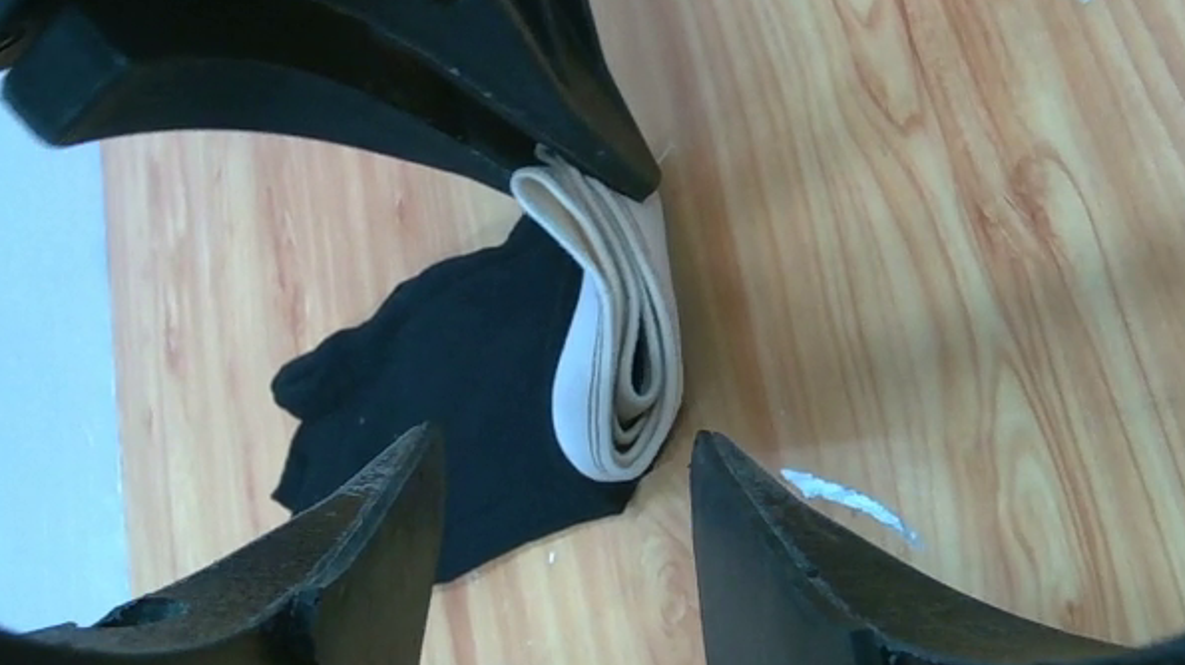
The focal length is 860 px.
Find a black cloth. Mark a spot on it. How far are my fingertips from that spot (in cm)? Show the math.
Where the fingertips would meet: pixel (569, 446), depth ≈ 14.9 cm
Black cloth: pixel (447, 361), depth ≈ 26.6 cm
Forward = object depth - fingertip depth = 26.6 - 14.9 = 11.7 cm
Right of the fingertips ≈ -3.9 cm
Down from the fingertips ≈ -1.2 cm
Distance = sqrt(forward^2 + right^2 + down^2) = sqrt(11.7^2 + (-3.9)^2 + (-1.2)^2) = 12.4 cm
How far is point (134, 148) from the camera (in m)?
0.620
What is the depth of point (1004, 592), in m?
0.150
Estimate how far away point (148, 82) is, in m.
0.114
